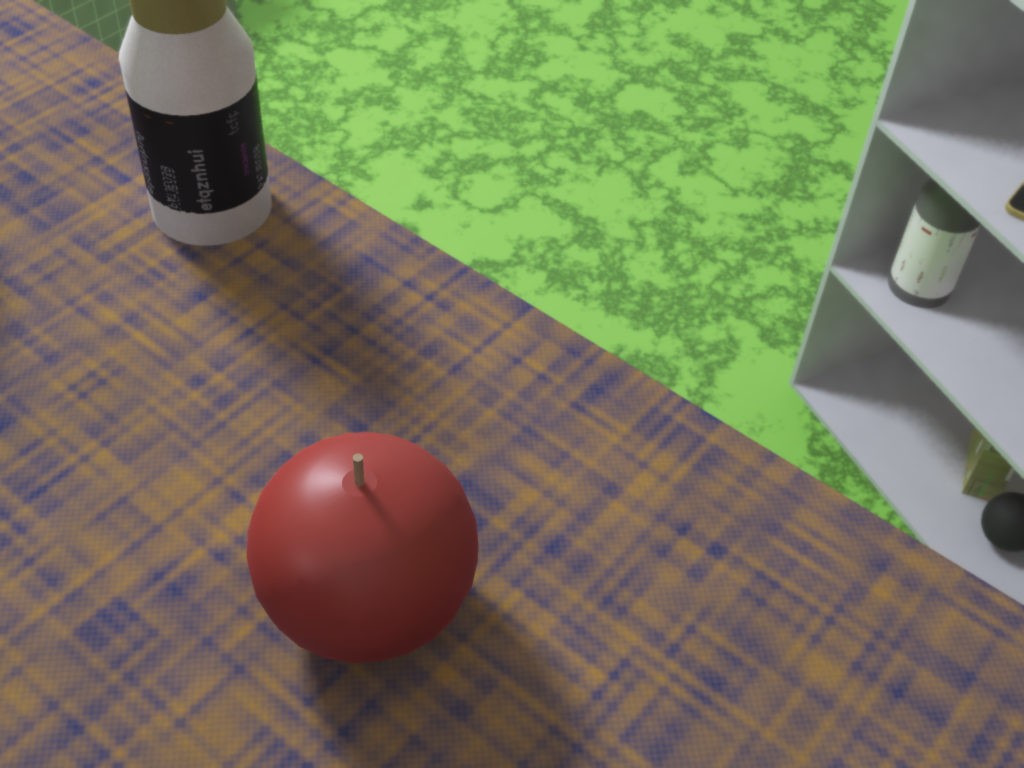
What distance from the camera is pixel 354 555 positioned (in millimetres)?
313

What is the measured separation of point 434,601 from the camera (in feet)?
1.06

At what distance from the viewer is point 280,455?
1.305 ft

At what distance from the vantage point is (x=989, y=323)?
1357 millimetres

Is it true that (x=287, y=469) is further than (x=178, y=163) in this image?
No

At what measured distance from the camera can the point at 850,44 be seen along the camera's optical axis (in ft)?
6.76

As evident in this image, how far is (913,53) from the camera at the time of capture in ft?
3.98

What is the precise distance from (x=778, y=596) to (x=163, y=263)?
0.24m

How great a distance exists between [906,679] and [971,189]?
0.93 metres

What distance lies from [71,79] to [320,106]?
54.98 inches

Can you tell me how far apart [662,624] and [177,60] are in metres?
0.23

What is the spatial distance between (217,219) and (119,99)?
99 mm

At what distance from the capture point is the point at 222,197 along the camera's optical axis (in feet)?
1.46

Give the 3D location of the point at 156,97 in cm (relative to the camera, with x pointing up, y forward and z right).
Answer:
(9.2, 41.3, -11.5)

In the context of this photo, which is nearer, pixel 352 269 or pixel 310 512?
pixel 310 512

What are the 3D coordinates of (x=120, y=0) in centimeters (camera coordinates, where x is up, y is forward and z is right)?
(54.2, 180.6, -55.3)

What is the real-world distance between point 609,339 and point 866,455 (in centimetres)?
34.0

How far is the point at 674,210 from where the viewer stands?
5.795 ft

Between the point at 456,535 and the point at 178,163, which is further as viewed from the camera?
the point at 178,163

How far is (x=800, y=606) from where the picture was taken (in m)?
0.37

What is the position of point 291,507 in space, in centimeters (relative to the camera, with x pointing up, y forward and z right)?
(-3.1, 32.1, -5.5)
